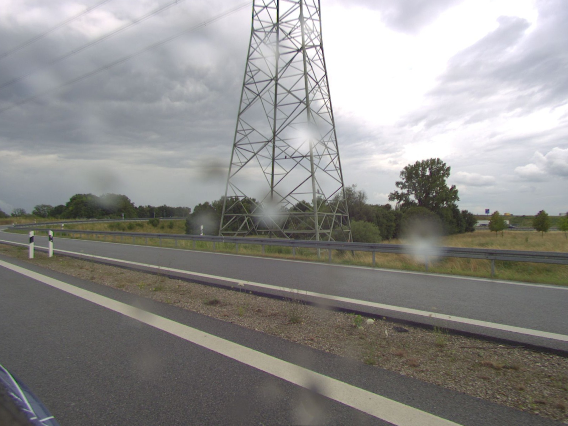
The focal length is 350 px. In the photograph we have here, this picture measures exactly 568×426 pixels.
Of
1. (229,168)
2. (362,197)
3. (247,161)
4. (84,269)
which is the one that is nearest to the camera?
(84,269)

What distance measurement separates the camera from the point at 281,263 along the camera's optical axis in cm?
1335

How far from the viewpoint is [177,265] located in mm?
11974

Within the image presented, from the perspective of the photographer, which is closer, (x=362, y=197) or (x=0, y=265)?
(x=0, y=265)

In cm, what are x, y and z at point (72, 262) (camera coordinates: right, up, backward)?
(-782, -179, -1347)

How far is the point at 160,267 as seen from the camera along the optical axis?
1128cm

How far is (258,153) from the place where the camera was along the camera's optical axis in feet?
106

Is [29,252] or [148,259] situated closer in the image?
[148,259]

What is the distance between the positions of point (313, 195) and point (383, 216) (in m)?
53.0

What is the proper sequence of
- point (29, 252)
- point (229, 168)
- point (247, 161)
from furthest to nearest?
point (247, 161) → point (229, 168) → point (29, 252)

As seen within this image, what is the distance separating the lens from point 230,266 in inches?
477

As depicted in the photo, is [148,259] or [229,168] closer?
[148,259]

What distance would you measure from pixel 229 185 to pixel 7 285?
84.5ft

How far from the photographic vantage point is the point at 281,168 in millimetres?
40174

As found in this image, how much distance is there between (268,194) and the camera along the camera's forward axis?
1591 inches

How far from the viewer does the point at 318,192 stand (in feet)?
97.3

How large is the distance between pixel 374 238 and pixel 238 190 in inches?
1038

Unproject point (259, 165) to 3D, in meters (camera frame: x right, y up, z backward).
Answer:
(-2.59, 4.91, -38.12)

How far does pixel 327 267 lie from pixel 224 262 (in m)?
4.11

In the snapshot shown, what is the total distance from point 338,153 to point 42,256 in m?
27.8

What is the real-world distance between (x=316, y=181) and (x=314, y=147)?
310 centimetres

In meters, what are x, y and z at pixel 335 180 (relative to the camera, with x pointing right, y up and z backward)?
(5.50, 3.36, -37.35)

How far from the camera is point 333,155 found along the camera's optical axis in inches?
1471
